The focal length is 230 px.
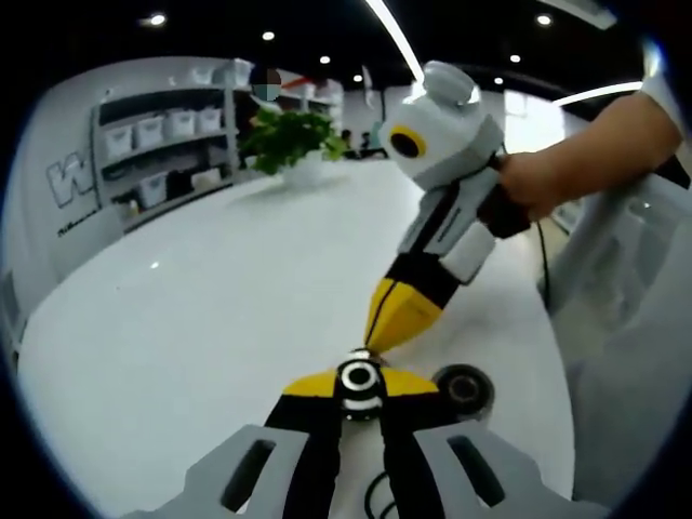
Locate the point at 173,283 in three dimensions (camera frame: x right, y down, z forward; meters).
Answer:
(-0.256, 0.025, 0.253)

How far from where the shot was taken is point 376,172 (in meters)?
1.019

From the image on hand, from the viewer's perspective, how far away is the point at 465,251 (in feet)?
0.358

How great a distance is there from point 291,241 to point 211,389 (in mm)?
254

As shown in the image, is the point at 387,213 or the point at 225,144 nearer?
the point at 387,213

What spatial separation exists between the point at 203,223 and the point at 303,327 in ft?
1.650

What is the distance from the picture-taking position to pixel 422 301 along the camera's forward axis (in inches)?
4.69

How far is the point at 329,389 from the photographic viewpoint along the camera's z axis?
0.086 m

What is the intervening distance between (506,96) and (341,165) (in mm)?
4590

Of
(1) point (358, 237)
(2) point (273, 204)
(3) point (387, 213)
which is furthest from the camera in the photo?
(2) point (273, 204)

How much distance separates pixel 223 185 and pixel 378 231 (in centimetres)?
235.1

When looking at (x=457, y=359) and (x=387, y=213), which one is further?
(x=387, y=213)

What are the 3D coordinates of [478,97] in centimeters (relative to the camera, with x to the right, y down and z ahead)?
(260.3, -351.3, 330.7)

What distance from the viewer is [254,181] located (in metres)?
1.147

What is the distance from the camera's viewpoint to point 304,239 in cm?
34.9

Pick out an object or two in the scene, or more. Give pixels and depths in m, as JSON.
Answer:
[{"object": "wheel", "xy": [359, 376], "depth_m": 0.123}]

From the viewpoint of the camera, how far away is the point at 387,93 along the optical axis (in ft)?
13.226

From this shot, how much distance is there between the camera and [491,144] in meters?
0.111
